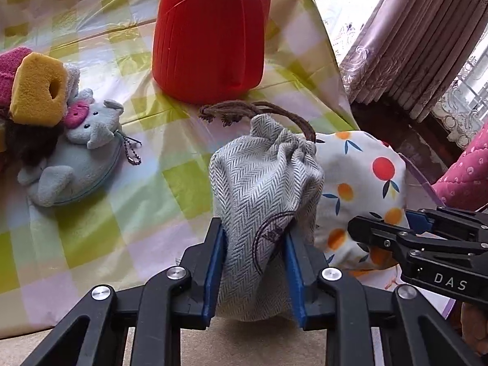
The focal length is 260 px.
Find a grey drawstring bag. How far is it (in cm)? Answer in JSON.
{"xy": [265, 180], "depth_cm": 11.0}
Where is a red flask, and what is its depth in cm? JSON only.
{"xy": [215, 15], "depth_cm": 21.3}
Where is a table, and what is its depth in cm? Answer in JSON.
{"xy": [50, 238], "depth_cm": 15.8}
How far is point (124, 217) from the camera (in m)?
0.192
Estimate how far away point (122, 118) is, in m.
0.255
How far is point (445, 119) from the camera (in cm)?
148.2
